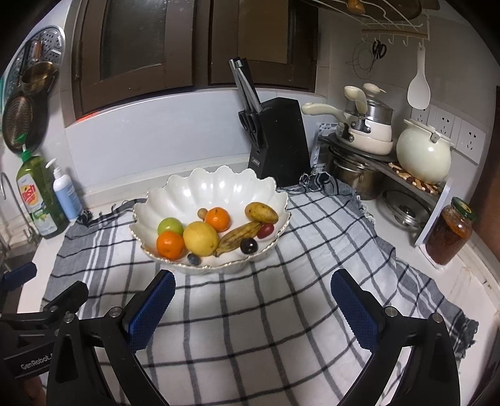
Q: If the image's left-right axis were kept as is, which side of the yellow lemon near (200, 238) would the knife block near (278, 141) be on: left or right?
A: right
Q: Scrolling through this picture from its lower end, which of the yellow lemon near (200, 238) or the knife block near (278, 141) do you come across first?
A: the yellow lemon
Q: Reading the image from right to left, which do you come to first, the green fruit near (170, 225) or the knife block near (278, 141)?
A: the knife block
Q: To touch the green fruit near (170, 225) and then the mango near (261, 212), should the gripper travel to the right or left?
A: right
